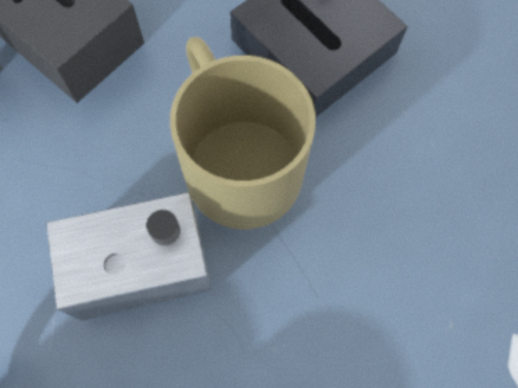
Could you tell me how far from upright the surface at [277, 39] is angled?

90 deg

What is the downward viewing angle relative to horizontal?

71 deg

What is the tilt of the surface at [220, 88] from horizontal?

90 deg

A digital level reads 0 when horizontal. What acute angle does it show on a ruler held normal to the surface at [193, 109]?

0 deg

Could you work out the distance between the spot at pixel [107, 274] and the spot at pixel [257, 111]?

0.14 m

